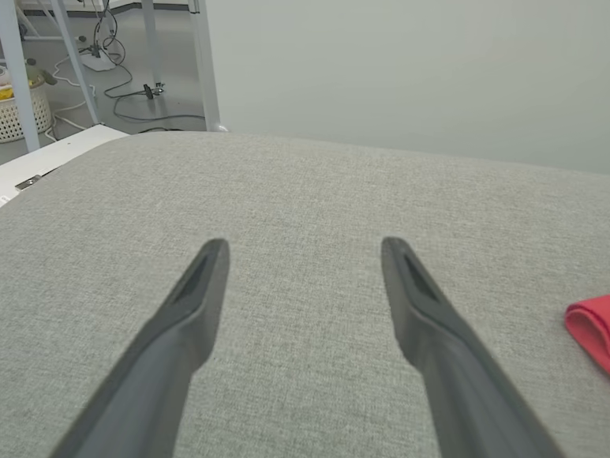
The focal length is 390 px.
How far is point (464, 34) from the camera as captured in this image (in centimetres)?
49.3

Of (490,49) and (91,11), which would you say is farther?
(91,11)

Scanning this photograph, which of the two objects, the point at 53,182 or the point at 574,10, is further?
the point at 574,10

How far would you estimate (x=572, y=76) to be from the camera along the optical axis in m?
0.49

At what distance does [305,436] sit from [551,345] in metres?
0.13

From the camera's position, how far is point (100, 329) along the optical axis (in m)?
0.20

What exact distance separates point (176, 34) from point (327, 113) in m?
2.06

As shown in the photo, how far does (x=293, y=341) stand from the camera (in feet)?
0.63

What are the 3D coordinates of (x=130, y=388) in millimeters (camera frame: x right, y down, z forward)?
(-29, 27, 64)

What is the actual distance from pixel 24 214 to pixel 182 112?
3.801 feet

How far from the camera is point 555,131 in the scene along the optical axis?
1.744 feet

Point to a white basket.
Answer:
(5, 111)

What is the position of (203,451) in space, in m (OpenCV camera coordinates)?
(-0.041, 0.090, 0.153)

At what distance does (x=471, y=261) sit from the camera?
0.771ft

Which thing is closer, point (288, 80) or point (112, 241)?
point (112, 241)

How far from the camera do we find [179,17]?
261.1cm

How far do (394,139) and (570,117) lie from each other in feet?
0.76

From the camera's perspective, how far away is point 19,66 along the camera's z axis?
84.1 centimetres
